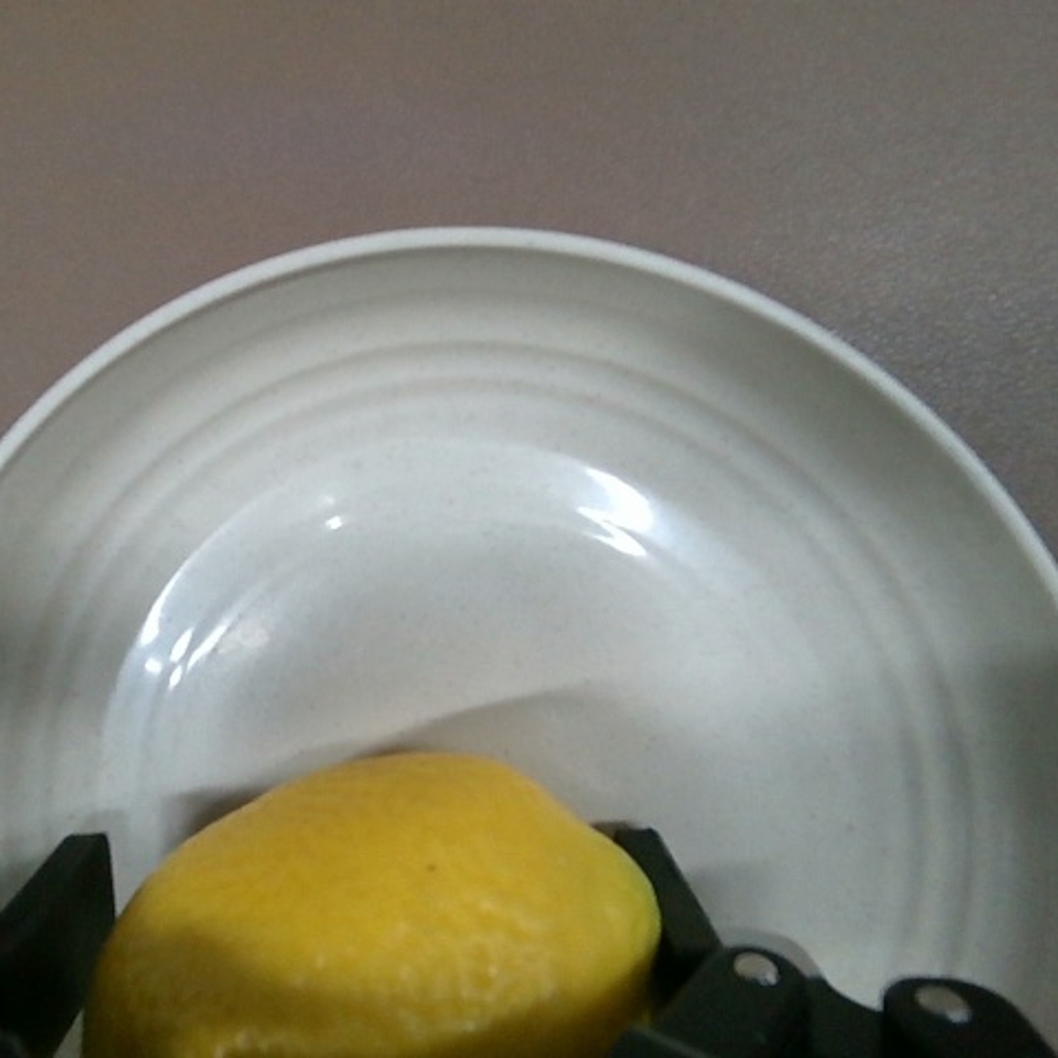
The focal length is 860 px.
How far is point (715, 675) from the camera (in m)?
0.14
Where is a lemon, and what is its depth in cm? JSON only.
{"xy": [400, 904], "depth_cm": 10.7}
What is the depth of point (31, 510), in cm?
14.3
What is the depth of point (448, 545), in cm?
14.4
